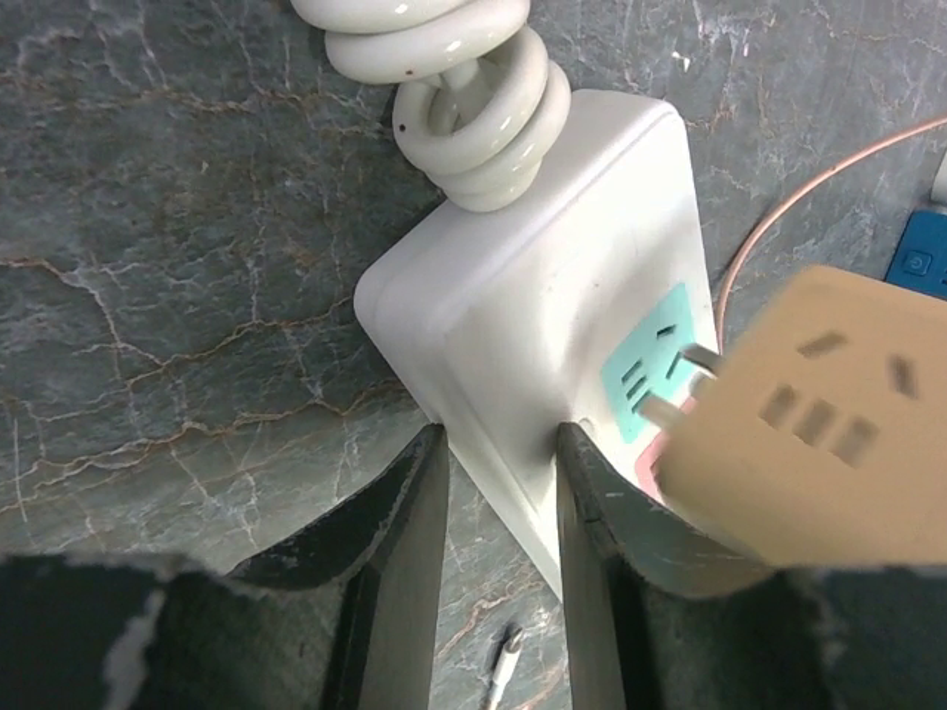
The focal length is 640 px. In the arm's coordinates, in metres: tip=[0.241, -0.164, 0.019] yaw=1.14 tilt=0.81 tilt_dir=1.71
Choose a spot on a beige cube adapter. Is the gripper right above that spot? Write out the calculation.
Beige cube adapter: pixel (898, 435)
Going straight down, the gripper lands at: (497, 436)
Error right in the image: about 0.019 m
Error up in the image: about 0.028 m
Image right, in the arm's axes = (cos(yaw), sin(yaw)) = (cos(1.14), sin(1.14)) = (0.418, 0.909)
Image up, in the arm's axes = (-sin(yaw), cos(yaw)) = (-0.909, 0.418)
Move = error right * image right + error up * image up = 0.019 * (0.418, 0.909) + 0.028 * (-0.909, 0.418) = (-0.018, 0.029) m
Target = tip + move = (0.241, -0.164) + (-0.018, 0.029) = (0.223, -0.135) m
Distance to move = sqrt((-0.018)^2 + 0.029^2) = 0.034 m
Lined up (within 0.02 m)? 0.034 >= 0.02, so no
